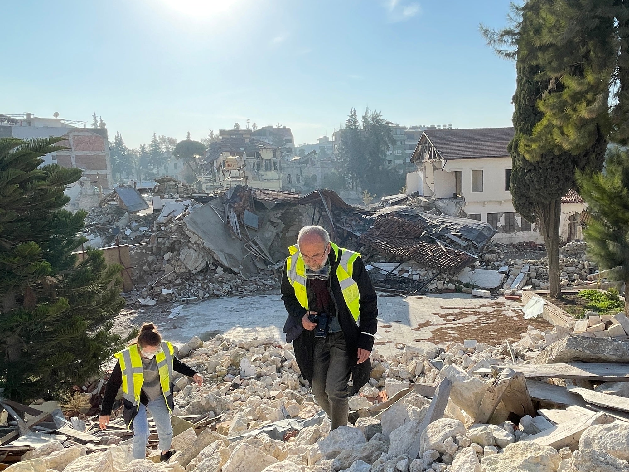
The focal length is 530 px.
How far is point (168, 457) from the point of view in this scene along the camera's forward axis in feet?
15.1

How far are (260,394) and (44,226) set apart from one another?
4.03 m

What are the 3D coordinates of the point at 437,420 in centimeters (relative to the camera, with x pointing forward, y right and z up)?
(334, 81, -120)

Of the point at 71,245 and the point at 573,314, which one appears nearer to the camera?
the point at 71,245

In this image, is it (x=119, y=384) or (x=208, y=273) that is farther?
(x=208, y=273)

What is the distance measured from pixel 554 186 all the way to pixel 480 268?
4.93m

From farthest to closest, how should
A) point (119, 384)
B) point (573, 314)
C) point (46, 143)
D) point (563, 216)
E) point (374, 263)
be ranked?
point (563, 216), point (374, 263), point (573, 314), point (46, 143), point (119, 384)

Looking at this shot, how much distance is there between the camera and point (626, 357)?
4.13m

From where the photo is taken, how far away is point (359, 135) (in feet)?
165

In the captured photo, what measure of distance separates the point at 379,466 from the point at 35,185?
265 inches

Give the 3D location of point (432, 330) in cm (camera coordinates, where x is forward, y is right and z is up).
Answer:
(1156, 268, -212)

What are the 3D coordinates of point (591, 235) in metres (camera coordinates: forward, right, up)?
(9.56, 5.32, 0.01)

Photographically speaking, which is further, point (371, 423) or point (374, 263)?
point (374, 263)

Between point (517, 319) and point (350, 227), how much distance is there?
29.3 feet

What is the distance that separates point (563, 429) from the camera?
2.98 metres

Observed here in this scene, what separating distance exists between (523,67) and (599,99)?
4507 mm

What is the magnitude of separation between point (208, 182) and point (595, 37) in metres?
41.6

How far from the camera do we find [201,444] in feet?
14.3

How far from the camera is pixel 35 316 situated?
25.6 feet

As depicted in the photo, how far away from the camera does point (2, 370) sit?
7.98m

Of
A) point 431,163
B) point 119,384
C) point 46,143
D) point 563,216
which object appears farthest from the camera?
point 431,163

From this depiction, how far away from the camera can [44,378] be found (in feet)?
26.3

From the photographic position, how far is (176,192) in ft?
103
